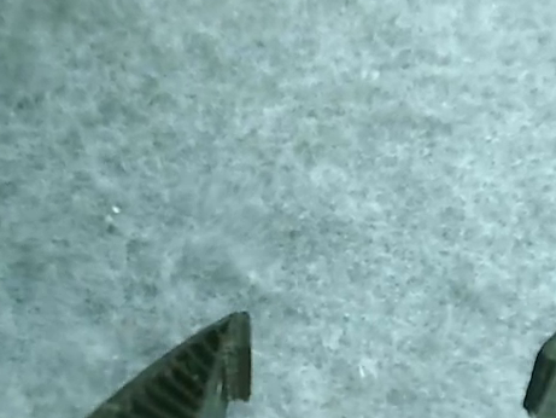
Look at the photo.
camera depth of the surface at (x=417, y=388) (meters): 0.130
camera depth of the surface at (x=432, y=228) (meters): 0.132
camera depth of the surface at (x=286, y=30) (meters): 0.131
